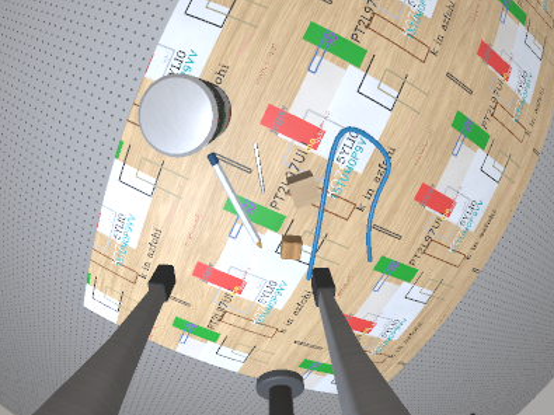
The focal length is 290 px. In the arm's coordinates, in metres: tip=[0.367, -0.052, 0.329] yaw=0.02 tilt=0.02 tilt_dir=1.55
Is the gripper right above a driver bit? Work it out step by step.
Driver bit: pixel (258, 167)
Spot straight below the gripper: (256, 164)
Error right in the image ≈ 0.002 m
Error up in the image ≈ -0.004 m
Image right, in the arm's axes = (cos(yaw), sin(yaw)) = (cos(0.02), sin(0.02)) = (1.000, 0.020)
Image up, in the arm's axes = (-sin(yaw), cos(yaw)) = (-0.020, 1.000)
Move = error right × image right + error up × image up = 0.002 × (1.000, 0.020) + (-0.004) × (-0.020, 1.000) = (0.002, -0.004) m
New position = tip + move = (0.367, -0.052) + (0.002, -0.004) = (0.369, -0.056) m
Length of the move = √(0.002² + (-0.004)²) = 0.004 m
Lined up (within 0.02 m)? 0.004 < 0.02, so yes
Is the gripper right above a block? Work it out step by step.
Block: pixel (303, 189)
Spot straight below the gripper: (256, 164)
Error right in the image ≈ 0.055 m
Error up in the image ≈ -0.024 m
Image right, in the arm's axes = (cos(yaw), sin(yaw)) = (cos(0.02), sin(0.02)) = (1.000, 0.020)
Image up, in the arm's axes = (-sin(yaw), cos(yaw)) = (-0.020, 1.000)
Move = error right × image right + error up × image up = 0.055 × (1.000, 0.020) + (-0.024) × (-0.020, 1.000) = (0.055, -0.023) m
New position = tip + move = (0.367, -0.052) + (0.055, -0.023) = (0.422, -0.075) m
Length of the move = √(0.055² + (-0.023)²) = 0.060 m
Lined up (within 0.02 m)? 0.060 ≥ 0.02, so no
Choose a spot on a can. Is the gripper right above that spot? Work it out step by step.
Can: pixel (183, 114)
Spot straight below the gripper: (256, 164)
Error right in the image ≈ -0.060 m
Error up in the image ≈ 0.065 m
Image right, in the arm's axes = (cos(yaw), sin(yaw)) = (cos(0.02), sin(0.02)) = (1.000, 0.020)
Image up, in the arm's axes = (-sin(yaw), cos(yaw)) = (-0.020, 1.000)
Move = error right × image right + error up × image up = -0.060 × (1.000, 0.020) + 0.065 × (-0.020, 1.000) = (-0.061, 0.064) m
New position = tip + move = (0.367, -0.052) + (-0.061, 0.064) = (0.306, 0.012) m
Length of the move = √((-0.061)² + 0.064²) = 0.088 m
Lined up (within 0.02 m)? 0.088 ≥ 0.02, so no
